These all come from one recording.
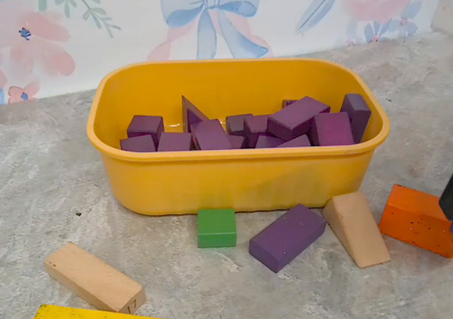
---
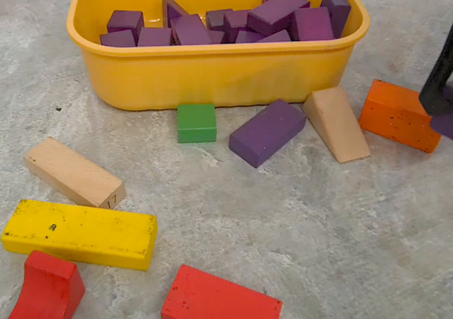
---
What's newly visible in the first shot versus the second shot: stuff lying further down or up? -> up
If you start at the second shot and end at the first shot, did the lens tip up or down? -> up
